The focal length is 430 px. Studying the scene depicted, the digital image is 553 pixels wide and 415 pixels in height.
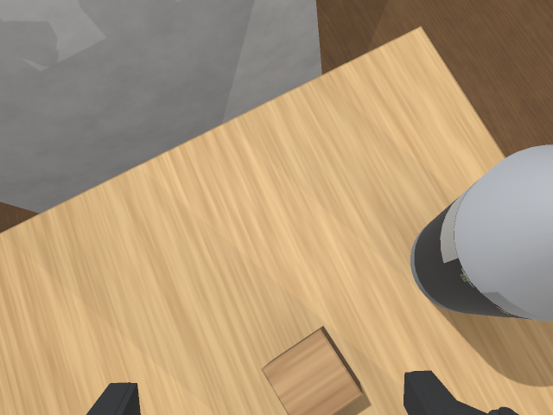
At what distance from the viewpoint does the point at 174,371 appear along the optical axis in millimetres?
280

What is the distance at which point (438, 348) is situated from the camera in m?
0.260

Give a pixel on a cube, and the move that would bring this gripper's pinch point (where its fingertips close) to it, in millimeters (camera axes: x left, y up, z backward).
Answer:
[313, 377], offset (-21, -22, -71)

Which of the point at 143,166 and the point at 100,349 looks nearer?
the point at 100,349

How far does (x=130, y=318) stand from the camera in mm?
292

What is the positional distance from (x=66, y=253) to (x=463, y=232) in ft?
0.882

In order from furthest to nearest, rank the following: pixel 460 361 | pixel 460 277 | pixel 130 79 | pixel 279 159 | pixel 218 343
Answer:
pixel 130 79, pixel 279 159, pixel 218 343, pixel 460 361, pixel 460 277

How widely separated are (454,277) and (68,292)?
255 millimetres

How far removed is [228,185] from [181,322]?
99 mm

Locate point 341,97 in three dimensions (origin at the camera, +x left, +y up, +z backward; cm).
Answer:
(-4.6, 7.8, -30.4)

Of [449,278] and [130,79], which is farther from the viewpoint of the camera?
[130,79]

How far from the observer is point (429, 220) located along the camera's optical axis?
0.277 meters

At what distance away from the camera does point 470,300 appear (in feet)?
0.604

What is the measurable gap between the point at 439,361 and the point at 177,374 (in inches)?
6.50

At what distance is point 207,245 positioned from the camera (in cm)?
29.5

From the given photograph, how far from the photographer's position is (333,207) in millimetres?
288

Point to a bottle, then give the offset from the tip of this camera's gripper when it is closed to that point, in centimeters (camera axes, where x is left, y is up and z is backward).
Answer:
(494, 243), offset (-7.2, 5.7, 2.0)

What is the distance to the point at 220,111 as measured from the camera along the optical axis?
74.9 centimetres

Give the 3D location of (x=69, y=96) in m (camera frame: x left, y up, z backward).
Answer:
(0.268, 0.144, -0.554)
